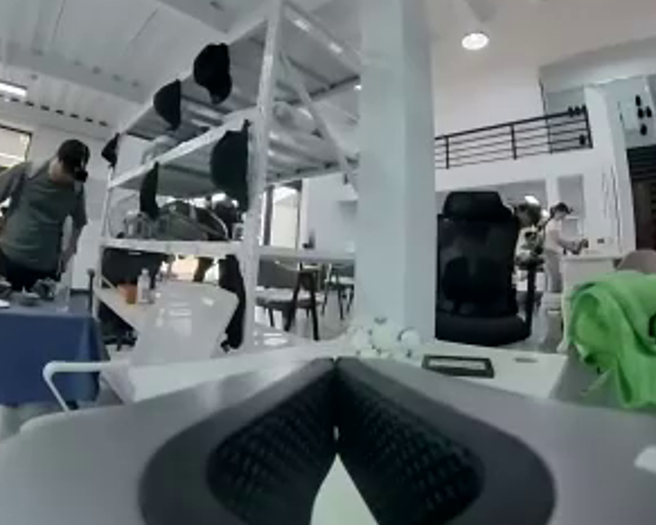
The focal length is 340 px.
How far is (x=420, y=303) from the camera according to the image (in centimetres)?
120.8

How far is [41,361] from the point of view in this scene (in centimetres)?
122.6

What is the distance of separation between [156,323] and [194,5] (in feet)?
7.710

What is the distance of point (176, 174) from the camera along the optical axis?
176.4cm

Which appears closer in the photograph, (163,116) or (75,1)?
(163,116)

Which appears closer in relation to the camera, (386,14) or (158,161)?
(386,14)

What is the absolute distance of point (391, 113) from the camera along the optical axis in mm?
1175

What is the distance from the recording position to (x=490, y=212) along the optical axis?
72.26 inches

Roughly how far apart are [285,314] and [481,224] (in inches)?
50.61

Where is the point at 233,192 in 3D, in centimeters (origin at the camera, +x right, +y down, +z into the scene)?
(-27.9, -19.9, 95.7)

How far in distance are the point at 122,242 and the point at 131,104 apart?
2860 mm

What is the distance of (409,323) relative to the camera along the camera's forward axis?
1.161 meters

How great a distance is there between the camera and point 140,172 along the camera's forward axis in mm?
1702

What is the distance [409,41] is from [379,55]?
134 mm

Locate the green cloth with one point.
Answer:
(641, 341)

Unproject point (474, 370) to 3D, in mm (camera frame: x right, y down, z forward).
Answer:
(307, 238, 694)

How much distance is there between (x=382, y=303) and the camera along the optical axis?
46.81 inches

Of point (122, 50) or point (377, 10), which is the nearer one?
point (377, 10)
